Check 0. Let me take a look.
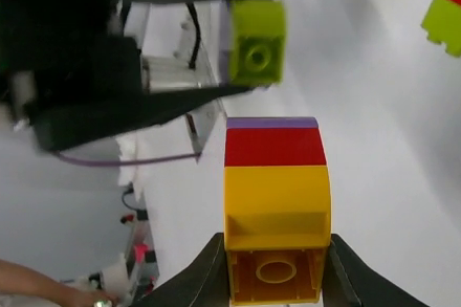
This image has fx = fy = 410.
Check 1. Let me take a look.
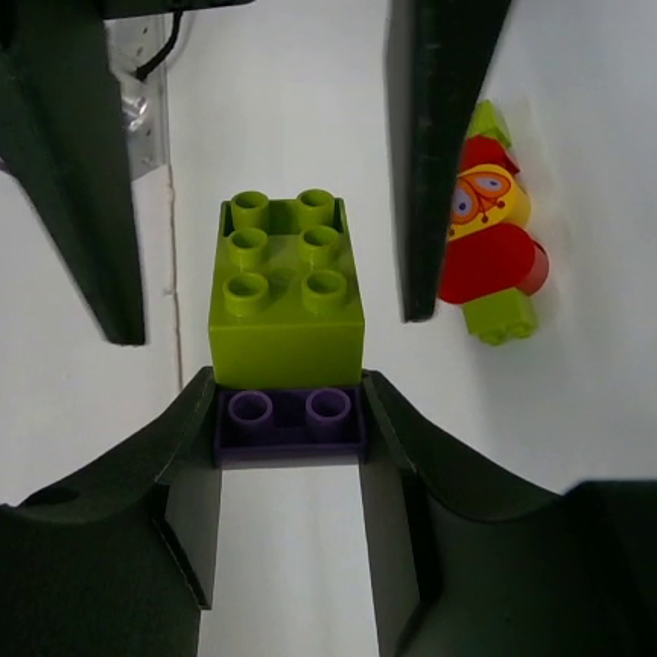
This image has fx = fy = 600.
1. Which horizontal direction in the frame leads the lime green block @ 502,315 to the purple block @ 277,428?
left
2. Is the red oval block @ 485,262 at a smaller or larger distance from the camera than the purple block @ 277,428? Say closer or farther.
farther
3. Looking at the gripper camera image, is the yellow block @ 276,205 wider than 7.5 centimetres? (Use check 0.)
No.
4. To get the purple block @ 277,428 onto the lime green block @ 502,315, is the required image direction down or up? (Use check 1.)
up
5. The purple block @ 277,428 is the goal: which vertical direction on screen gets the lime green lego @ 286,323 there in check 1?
down
